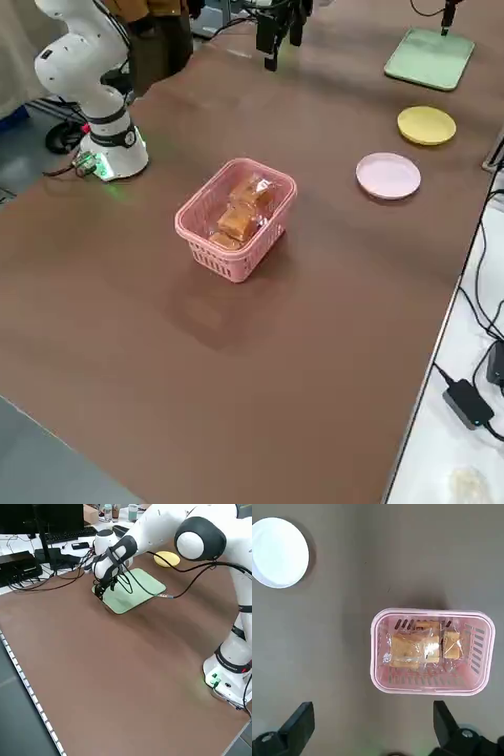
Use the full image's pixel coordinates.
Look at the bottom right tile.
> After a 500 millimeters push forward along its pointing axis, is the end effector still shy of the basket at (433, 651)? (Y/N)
N
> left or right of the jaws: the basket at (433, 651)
right
